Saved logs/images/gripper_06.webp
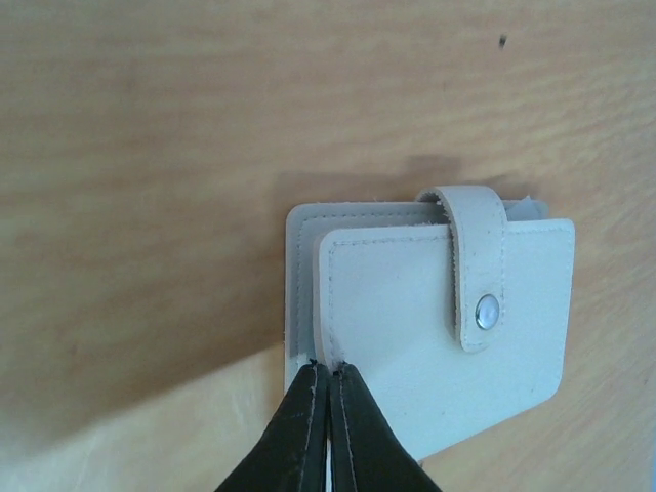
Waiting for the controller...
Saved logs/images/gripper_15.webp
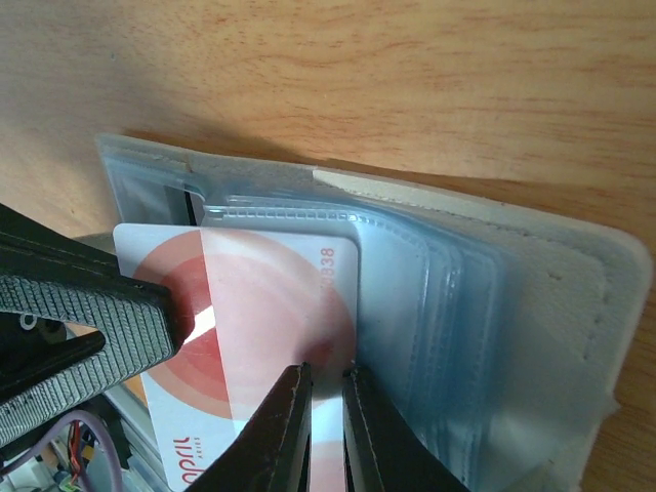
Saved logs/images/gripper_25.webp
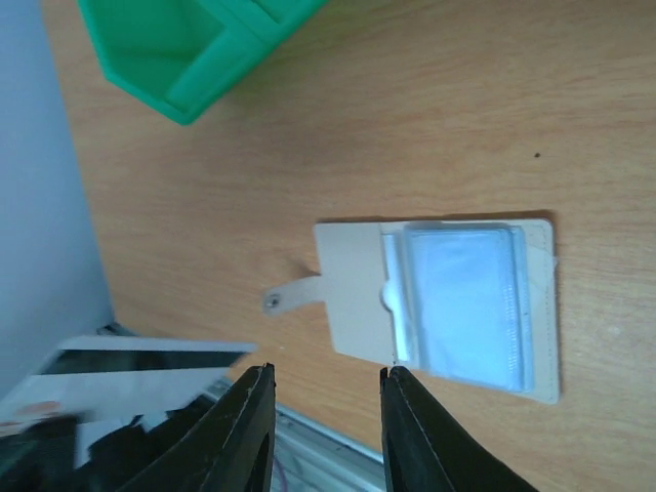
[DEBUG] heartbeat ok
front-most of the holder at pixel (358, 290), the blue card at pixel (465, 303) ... blue card
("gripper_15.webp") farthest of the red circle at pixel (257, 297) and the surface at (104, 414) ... surface at (104, 414)
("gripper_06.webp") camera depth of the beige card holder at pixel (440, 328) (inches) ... 5
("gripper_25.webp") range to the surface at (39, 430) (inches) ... 5
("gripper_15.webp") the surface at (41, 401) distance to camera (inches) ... 4
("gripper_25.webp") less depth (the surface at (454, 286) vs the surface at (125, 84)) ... surface at (454, 286)
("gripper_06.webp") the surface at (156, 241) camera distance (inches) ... 4
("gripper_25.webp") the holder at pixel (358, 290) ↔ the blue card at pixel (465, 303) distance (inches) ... 3
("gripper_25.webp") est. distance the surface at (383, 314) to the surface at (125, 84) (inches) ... 10
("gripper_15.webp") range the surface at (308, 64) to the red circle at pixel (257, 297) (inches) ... 2
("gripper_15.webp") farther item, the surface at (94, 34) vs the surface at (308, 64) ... surface at (94, 34)
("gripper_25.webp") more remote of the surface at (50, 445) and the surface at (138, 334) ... surface at (138, 334)
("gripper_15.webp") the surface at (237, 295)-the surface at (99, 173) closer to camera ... surface at (237, 295)
